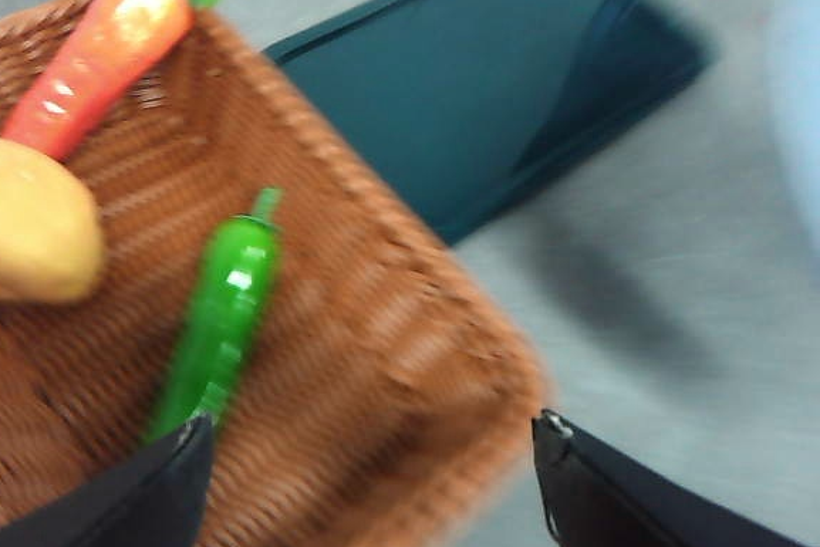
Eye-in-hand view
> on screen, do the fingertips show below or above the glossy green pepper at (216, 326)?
below
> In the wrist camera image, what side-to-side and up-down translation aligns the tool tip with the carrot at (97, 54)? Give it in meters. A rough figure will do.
left by 0.13 metres, up by 0.07 metres
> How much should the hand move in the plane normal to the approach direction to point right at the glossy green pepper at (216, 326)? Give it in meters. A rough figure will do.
left by 0.07 metres, down by 0.03 metres
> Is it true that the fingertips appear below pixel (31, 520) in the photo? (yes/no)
no
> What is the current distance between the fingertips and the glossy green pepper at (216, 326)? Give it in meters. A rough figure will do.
0.17 metres
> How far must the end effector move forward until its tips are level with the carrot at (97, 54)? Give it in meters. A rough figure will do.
0.22 metres
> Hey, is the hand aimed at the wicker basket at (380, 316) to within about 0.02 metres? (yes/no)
no
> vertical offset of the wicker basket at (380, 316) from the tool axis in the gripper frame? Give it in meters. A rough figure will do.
down by 0.04 metres
